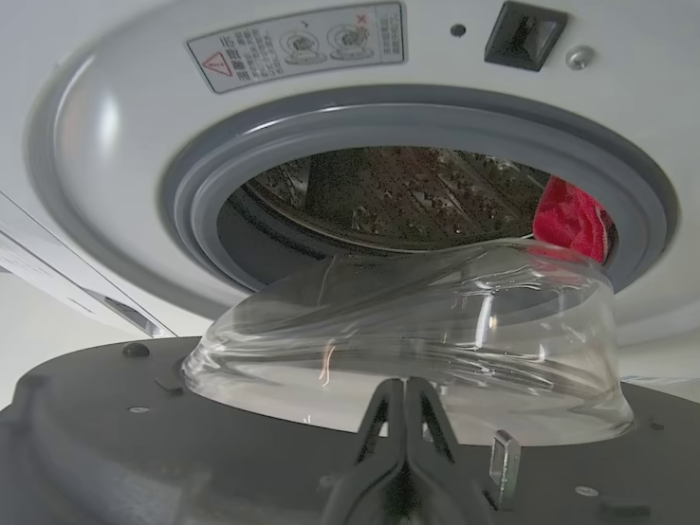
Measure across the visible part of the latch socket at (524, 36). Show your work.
True size ≈ 2.3 cm
Edge pixels: (492, 29), (555, 44)
Size in the image = √((555 - 492)² + (44 - 29)²) = 65 px
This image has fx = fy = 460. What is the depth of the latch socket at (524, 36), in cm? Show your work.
Depth = focal length × true size / size in the image = 460 × 2.3 / 65 = 16.3 cm
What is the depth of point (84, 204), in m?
0.275
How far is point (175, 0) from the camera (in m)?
0.141
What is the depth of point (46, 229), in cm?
29.8
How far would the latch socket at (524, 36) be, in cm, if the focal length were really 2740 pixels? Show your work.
Depth = focal length × true size / size in the image = 2740 × 2.3 / 65 = 97.0 cm
